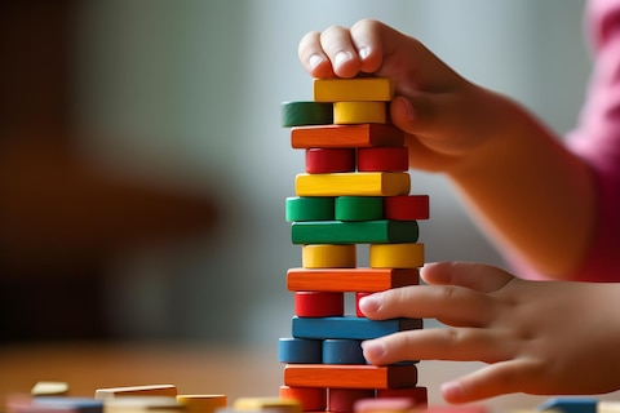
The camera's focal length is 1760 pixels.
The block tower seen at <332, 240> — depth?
29.2 in
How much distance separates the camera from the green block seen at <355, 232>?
29.0 in
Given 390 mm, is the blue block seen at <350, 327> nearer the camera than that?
no
